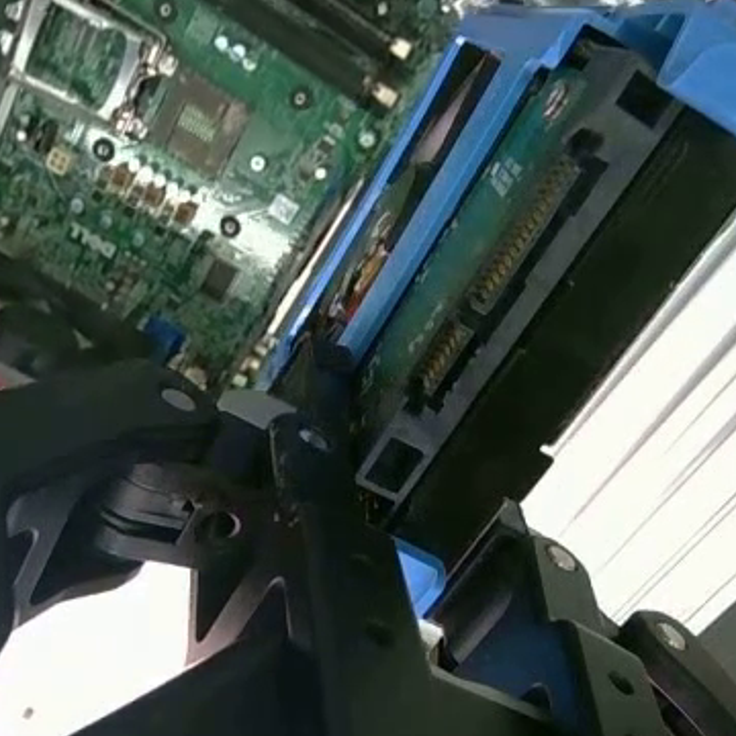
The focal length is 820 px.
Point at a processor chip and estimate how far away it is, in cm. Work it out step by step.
Location: (197, 125)
Endpoints: (163, 103), (235, 146)
Size in pixels = sqrt((235 - 163)^2 + (146 - 103)^2) = 84 px
Actual size ≈ 4.1 cm
Depth = focal length * actual size / size in pixels = 820 * 4.1 / 84 = 40.0 cm
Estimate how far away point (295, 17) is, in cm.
37.7
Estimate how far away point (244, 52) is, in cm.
38.6
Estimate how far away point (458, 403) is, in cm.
12.2
